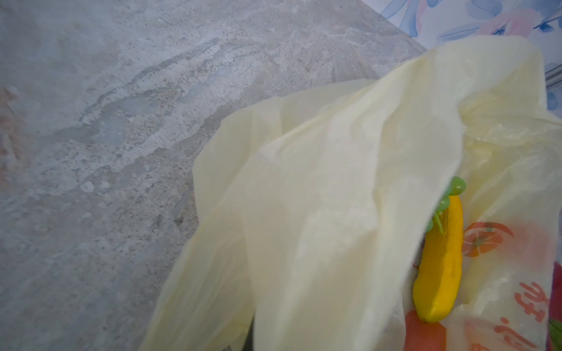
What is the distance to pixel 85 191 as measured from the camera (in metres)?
0.109

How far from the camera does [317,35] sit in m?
0.268

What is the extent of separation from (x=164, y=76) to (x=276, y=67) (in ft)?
0.362

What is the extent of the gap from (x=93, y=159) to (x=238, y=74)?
0.129 m

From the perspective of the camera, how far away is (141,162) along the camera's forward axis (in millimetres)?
125

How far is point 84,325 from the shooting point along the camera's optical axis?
92 mm

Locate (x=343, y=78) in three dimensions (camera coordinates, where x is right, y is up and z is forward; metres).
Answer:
(0.088, 0.123, 0.260)

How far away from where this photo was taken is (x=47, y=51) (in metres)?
0.123

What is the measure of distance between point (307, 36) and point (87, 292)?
0.307 metres

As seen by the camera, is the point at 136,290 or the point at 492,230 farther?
the point at 492,230

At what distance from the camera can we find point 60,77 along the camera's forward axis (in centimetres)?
12.2

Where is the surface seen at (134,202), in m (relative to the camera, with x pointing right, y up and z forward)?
(-0.085, -0.013, 0.117)

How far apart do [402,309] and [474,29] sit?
62.5cm

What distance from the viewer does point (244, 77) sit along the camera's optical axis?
187 millimetres

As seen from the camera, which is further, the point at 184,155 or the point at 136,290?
the point at 184,155

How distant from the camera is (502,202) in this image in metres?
0.196

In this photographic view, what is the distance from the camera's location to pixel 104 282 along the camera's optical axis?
100 millimetres

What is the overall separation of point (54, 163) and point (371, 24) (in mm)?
469

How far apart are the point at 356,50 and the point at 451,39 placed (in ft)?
1.214

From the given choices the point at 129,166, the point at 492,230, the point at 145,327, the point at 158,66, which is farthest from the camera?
the point at 492,230

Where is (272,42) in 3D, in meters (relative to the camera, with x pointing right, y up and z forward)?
(-0.005, 0.143, 0.222)

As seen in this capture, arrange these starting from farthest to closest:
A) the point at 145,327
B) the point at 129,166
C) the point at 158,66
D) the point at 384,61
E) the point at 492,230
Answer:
1. the point at 384,61
2. the point at 492,230
3. the point at 158,66
4. the point at 129,166
5. the point at 145,327

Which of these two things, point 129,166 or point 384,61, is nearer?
point 129,166
